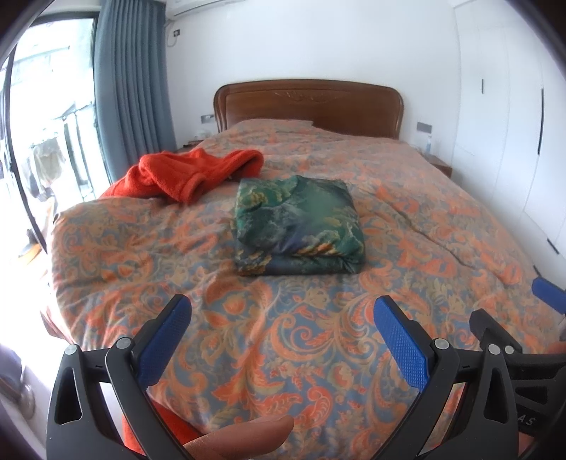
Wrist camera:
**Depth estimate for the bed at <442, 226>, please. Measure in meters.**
Approximately 0.540 meters.

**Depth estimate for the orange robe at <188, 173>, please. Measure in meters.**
Approximately 0.693 meters.

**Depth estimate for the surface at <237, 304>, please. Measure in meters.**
Approximately 0.360 meters.

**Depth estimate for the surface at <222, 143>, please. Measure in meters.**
Approximately 1.518 meters.

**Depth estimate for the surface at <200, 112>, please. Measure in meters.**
Approximately 2.057 meters.

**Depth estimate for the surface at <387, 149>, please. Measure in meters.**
Approximately 1.373 meters.

